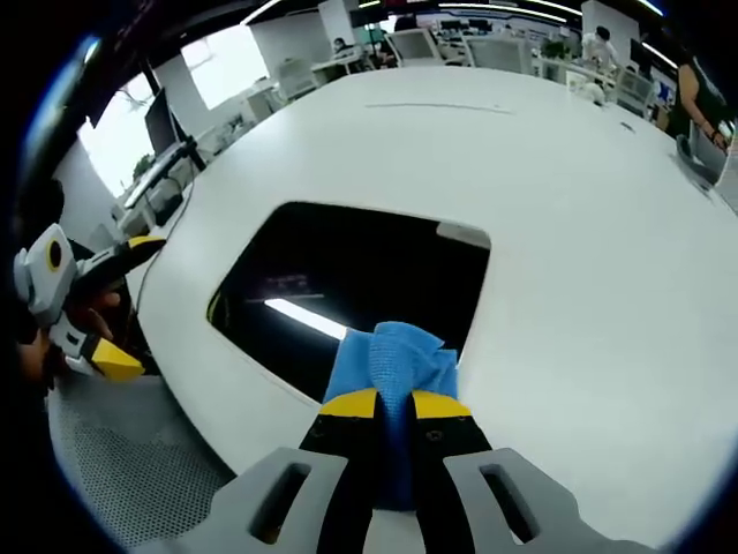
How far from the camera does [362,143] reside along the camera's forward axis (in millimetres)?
310

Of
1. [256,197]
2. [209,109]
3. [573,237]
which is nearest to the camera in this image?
[573,237]

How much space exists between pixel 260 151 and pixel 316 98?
0.395 m

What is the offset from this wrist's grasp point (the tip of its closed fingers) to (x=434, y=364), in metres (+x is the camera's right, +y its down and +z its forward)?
(0.015, -0.014, -0.011)

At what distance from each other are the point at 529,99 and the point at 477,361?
0.587 metres

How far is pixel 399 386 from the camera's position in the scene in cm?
10.5

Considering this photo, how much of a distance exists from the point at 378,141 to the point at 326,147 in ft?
0.287

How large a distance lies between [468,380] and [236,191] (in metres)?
0.413

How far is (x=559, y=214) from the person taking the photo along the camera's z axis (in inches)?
6.92

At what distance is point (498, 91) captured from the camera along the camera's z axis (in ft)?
1.302

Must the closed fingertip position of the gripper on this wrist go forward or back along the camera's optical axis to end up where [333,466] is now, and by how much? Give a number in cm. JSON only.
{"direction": "back", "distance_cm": 7.5}

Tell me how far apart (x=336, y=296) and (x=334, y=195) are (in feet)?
0.424

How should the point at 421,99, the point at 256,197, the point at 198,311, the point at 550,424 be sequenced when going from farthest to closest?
1. the point at 421,99
2. the point at 256,197
3. the point at 198,311
4. the point at 550,424

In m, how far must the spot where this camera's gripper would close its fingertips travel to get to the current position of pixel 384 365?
0.026

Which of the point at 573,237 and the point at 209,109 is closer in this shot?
the point at 573,237

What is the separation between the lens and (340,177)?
0.878 feet

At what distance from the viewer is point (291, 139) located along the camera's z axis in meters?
0.404

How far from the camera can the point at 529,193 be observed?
196 millimetres

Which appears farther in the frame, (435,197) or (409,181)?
(409,181)

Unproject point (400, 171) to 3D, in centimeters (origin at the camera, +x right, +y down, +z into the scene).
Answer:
(2.0, -12.3, 24.8)

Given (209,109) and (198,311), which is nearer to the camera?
(198,311)

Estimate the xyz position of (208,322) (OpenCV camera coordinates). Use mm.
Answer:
(-168, 38, 188)

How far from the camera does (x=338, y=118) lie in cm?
41.1

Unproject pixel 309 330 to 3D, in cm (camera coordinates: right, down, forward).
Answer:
(-5.1, 3.3, 16.2)

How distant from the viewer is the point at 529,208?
0.186 metres

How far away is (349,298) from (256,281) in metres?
0.097

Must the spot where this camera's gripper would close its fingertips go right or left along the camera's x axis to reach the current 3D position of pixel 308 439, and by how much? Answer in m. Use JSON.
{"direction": "left", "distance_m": 0.036}
